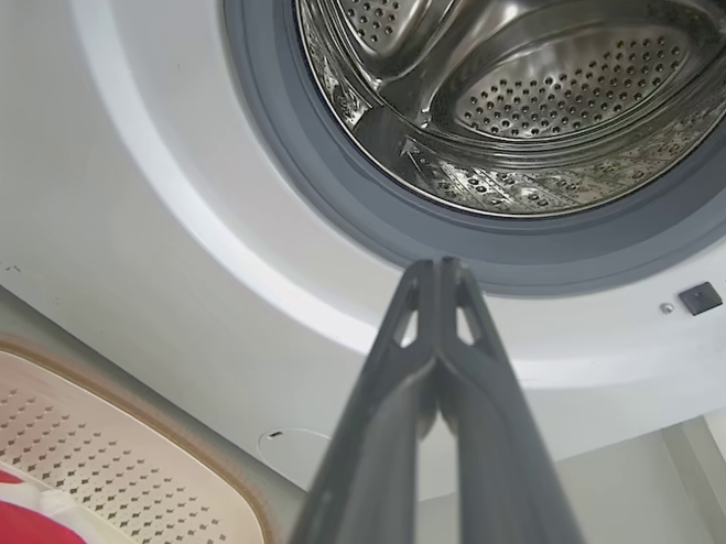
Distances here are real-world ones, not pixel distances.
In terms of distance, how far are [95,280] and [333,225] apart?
0.212 meters

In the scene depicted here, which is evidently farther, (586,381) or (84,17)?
(586,381)

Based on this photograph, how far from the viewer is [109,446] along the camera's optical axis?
17.20 inches

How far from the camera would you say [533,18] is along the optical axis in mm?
609

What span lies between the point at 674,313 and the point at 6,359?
1.473 ft

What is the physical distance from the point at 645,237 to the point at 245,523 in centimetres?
36.5

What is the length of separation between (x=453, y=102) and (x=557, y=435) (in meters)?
0.449

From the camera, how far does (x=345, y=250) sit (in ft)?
1.333

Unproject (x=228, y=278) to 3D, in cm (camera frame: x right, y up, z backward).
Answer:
(-9.9, -0.4, -42.6)

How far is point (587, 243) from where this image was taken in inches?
14.43

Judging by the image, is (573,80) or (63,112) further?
(573,80)

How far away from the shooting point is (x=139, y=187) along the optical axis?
0.393m

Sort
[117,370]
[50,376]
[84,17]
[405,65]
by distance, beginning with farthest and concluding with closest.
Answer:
[405,65] > [117,370] > [50,376] > [84,17]

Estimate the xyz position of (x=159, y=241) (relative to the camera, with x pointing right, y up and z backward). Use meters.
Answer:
(-0.147, 0.023, -0.422)

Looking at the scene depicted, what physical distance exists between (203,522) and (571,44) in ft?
2.050

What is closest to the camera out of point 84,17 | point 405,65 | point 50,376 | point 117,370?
point 84,17

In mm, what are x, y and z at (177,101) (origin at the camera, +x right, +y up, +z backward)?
(-118, 110, -364)

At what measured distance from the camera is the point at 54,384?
40.2 cm

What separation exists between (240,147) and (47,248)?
0.197m

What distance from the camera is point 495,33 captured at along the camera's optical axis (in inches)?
24.93

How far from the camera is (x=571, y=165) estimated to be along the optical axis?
2.206 ft

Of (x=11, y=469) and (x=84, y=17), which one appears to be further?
(x=11, y=469)

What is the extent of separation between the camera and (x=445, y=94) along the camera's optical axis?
70.1 centimetres
